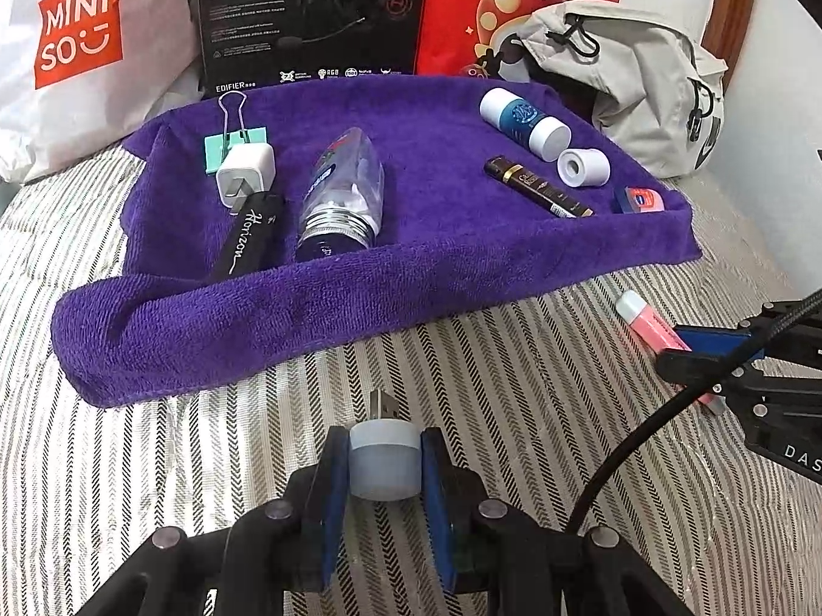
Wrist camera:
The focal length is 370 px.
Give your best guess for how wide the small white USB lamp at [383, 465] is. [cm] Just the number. 2.1
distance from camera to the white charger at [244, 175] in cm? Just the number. 17.0
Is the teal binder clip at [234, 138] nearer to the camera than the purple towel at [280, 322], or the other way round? purple towel
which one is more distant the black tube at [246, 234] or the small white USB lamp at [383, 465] black tube
